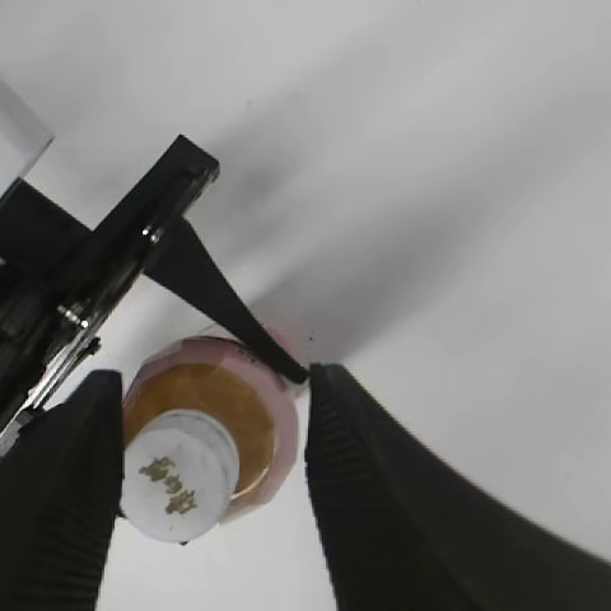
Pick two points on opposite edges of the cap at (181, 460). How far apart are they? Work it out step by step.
True size ≈ 3.3 cm
Opposite edges: (175, 541), (186, 410)
Apparent size = √((186 - 175)² + (541 - 410)²) = 131 px
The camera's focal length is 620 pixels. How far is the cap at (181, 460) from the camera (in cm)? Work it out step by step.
Depth = focal length · true size / apparent size = 620 · 3.3 / 131 = 15.6 cm
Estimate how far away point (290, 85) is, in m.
0.381
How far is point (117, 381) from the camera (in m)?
0.116
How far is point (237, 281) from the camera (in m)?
0.379
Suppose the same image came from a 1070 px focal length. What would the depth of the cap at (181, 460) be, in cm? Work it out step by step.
Depth = focal length · true size / apparent size = 1070 · 3.3 / 131 = 27.0 cm
